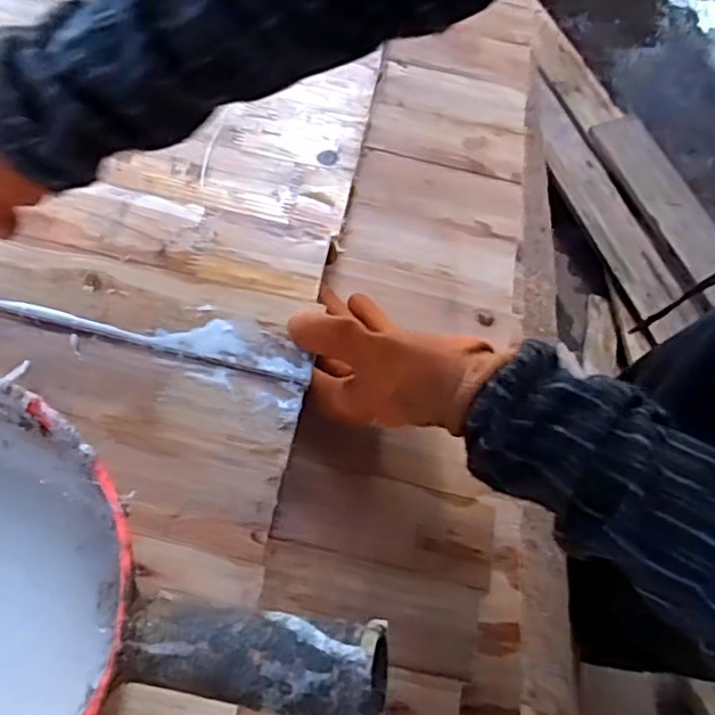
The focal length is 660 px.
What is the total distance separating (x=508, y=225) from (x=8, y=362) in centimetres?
41.9

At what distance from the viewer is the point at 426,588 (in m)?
0.45

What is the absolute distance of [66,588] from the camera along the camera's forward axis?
33.1 centimetres

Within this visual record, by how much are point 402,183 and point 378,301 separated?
0.397 feet

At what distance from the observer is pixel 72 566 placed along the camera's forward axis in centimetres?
33.4

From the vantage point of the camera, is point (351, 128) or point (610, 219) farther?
point (610, 219)

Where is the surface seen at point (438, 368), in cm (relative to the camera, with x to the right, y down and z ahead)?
(4.5, 0.6, 38.9)

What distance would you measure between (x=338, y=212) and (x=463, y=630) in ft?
0.99

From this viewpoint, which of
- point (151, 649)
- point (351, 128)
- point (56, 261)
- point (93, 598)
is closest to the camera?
point (151, 649)

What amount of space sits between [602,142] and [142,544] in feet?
4.93

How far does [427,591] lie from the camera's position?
1.480 feet

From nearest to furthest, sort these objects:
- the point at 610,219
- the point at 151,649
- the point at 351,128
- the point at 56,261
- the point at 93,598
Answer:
the point at 151,649
the point at 93,598
the point at 56,261
the point at 351,128
the point at 610,219

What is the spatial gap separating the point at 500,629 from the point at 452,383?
249 mm

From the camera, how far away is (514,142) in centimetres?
63.0

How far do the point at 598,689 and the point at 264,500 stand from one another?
96.1cm

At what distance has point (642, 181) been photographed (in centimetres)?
155.8

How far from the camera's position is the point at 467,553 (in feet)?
1.53

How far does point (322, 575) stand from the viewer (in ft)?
1.44

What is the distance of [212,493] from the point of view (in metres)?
0.39

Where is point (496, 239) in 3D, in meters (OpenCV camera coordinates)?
(0.116, -0.101, 0.584)

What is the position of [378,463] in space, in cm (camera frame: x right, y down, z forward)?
(1.3, 7.7, 47.9)

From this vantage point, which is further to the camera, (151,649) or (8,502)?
(8,502)

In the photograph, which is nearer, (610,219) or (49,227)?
(49,227)
